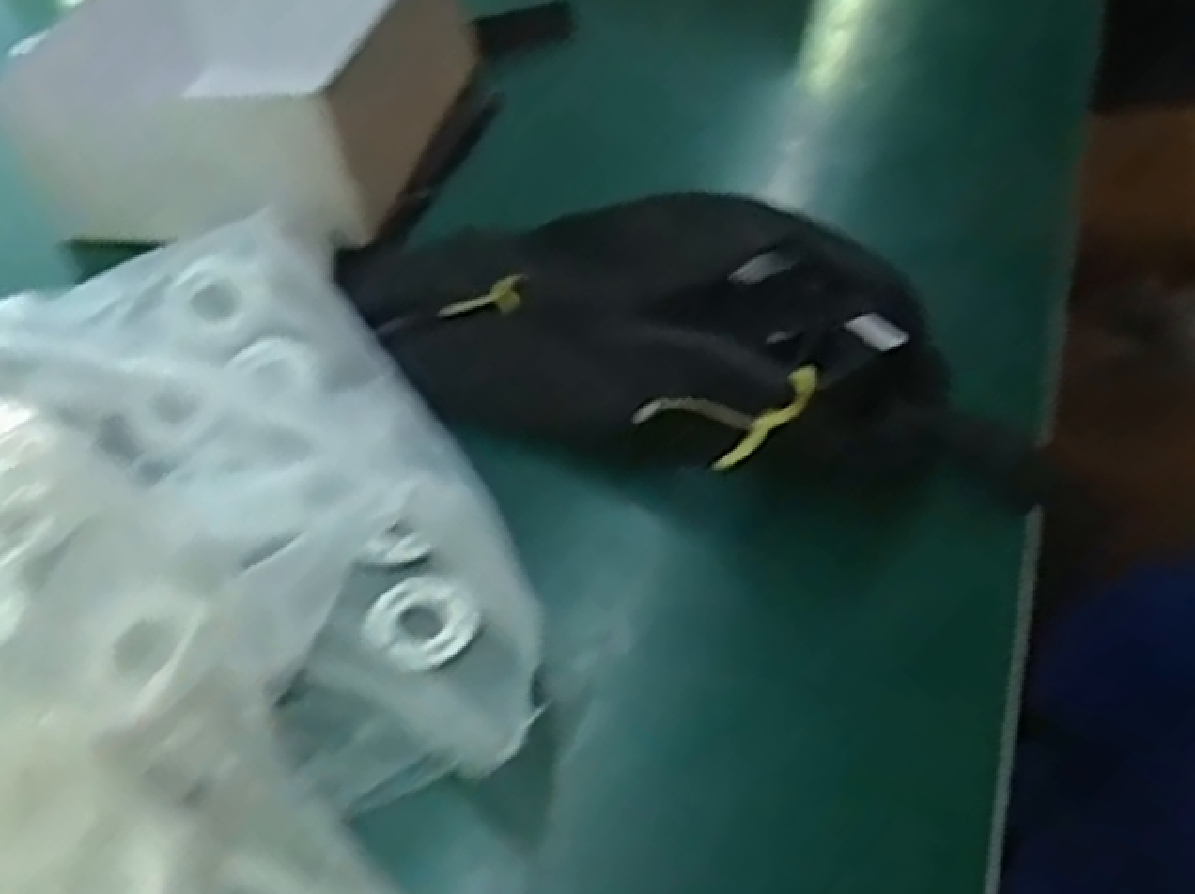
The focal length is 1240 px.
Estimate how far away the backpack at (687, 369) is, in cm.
60.1
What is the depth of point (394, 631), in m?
0.502
